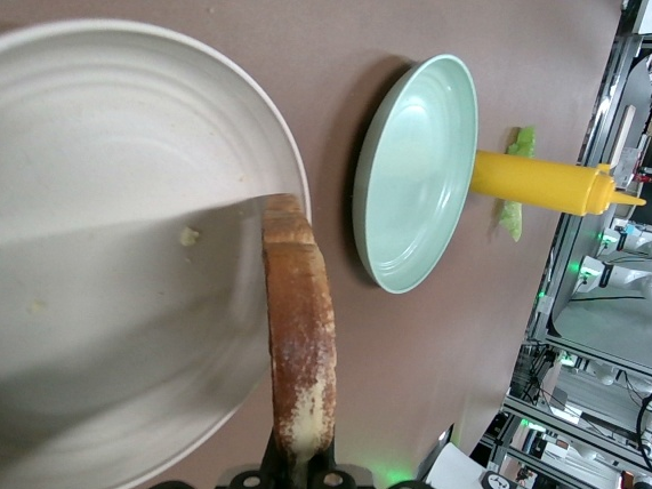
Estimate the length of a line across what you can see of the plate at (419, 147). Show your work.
Actual span ~ 18.9 cm
Edge pixels: (384, 289), (443, 55)
Span in the image = sqrt((443 - 384)**2 + (289 - 55)**2) = 241 px
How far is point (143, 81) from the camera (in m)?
0.171
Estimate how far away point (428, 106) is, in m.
0.376
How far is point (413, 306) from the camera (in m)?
0.515
